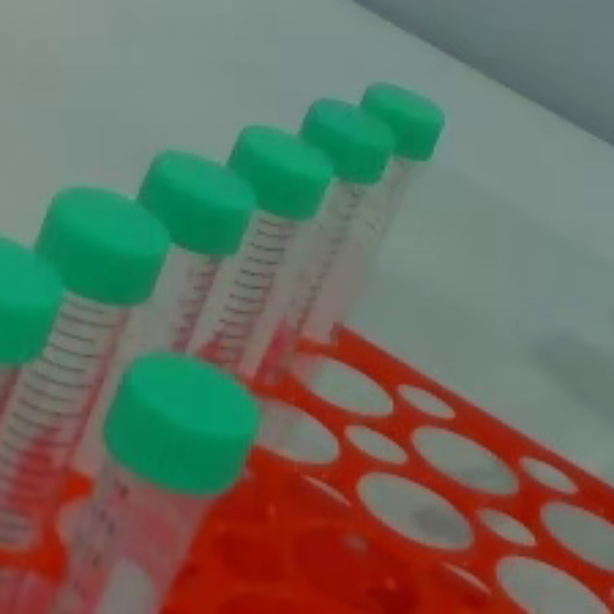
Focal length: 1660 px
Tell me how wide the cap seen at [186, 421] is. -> 1.9 cm.
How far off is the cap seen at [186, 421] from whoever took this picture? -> 22.8 cm.
